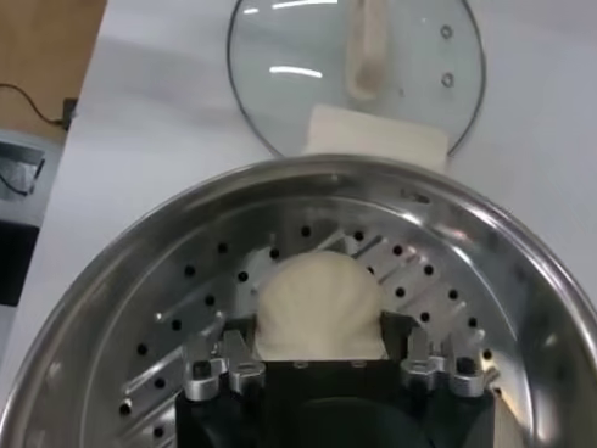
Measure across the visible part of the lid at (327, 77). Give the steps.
Real size ≈ 27.5 cm
Endpoints: (230, 77), (484, 77)
Size in the image = 484 − 230 = 254 px
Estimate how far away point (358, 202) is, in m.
0.250
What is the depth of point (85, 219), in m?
0.400
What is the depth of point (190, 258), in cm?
25.1
